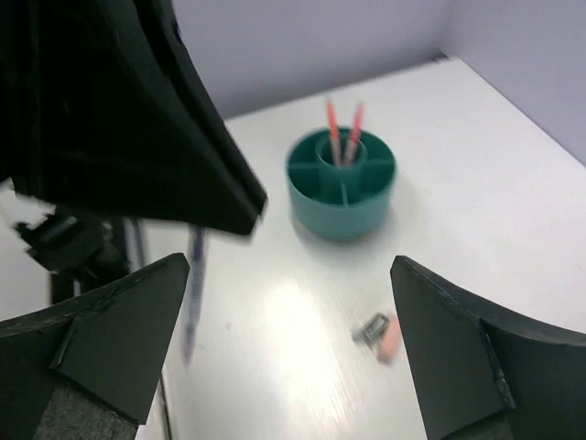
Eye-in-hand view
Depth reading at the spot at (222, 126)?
Roughly 15.0cm
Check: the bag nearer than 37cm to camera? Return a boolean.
No bag visible
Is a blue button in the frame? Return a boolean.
False
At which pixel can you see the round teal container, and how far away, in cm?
(340, 183), 47.4cm
